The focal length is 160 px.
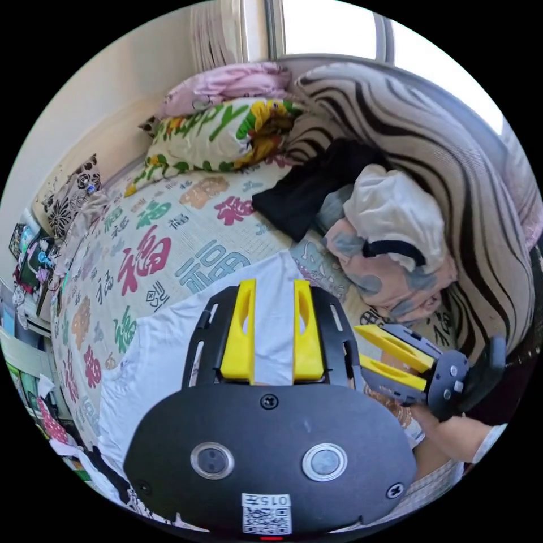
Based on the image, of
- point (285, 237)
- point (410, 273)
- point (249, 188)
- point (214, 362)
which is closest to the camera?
point (214, 362)

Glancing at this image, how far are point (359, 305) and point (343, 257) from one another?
108 mm

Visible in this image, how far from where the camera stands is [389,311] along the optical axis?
0.281m

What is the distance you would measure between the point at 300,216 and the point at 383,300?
0.871 feet

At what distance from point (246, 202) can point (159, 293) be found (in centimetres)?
36.1

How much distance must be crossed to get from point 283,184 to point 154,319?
20.57 inches

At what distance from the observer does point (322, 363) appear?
2.54 inches

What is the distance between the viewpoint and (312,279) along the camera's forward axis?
0.337m

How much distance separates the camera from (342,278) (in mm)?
336

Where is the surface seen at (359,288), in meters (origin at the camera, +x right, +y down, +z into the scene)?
(0.185, 0.024, 0.317)

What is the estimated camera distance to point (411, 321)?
261 mm

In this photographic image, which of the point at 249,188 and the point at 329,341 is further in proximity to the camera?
the point at 249,188

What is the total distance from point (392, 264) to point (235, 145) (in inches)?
23.91

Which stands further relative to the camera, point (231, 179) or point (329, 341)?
point (231, 179)

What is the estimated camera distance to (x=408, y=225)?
19.5cm

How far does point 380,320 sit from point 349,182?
0.341 m

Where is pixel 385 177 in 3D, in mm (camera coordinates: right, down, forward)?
(212, -189, 223)

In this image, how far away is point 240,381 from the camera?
0.060 metres

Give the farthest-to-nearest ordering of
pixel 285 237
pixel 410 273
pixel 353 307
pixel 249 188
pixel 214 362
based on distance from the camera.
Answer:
pixel 249 188 > pixel 285 237 > pixel 353 307 > pixel 410 273 > pixel 214 362

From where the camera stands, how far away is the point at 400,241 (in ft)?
0.680

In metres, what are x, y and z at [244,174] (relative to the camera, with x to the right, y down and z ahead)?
(-0.119, -0.412, 0.555)

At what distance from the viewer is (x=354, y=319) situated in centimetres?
29.5
